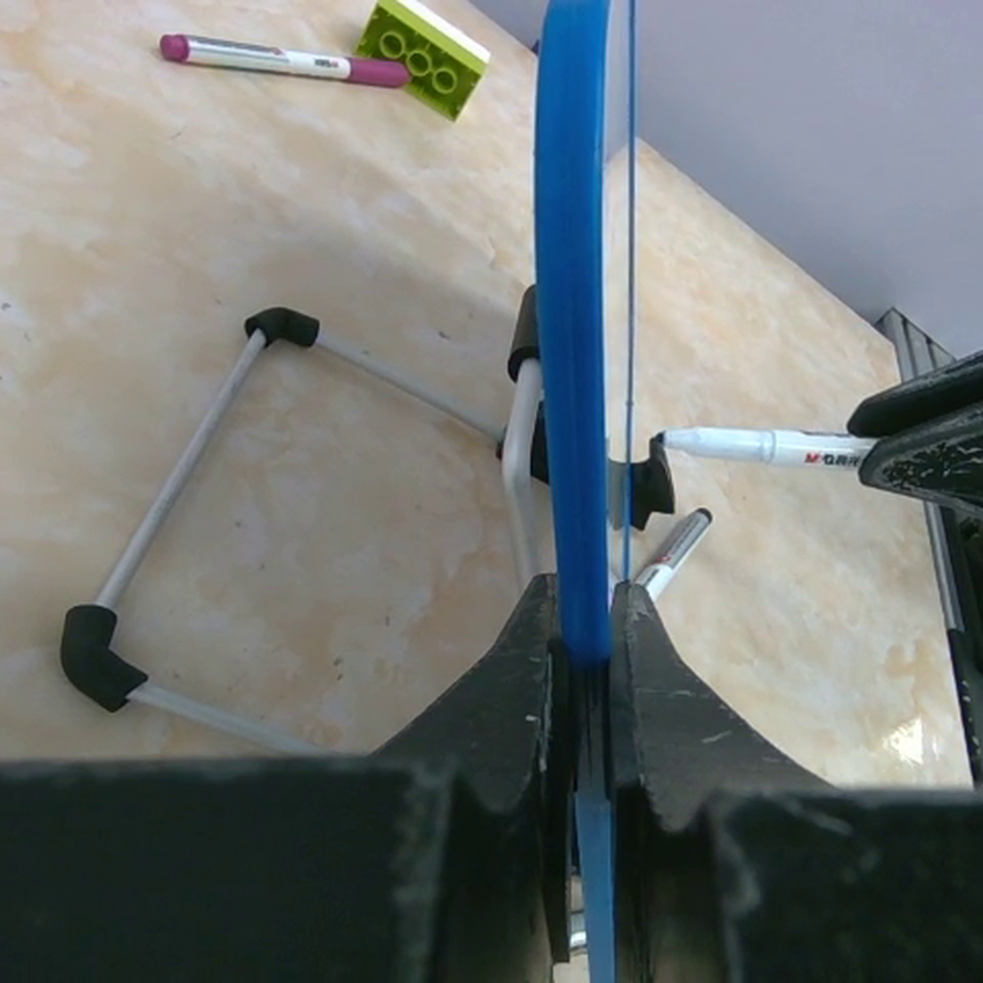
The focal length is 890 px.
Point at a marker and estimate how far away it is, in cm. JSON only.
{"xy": [760, 443], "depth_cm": 23.6}
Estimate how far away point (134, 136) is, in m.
0.327
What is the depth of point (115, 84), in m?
0.340
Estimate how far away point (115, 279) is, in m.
0.281
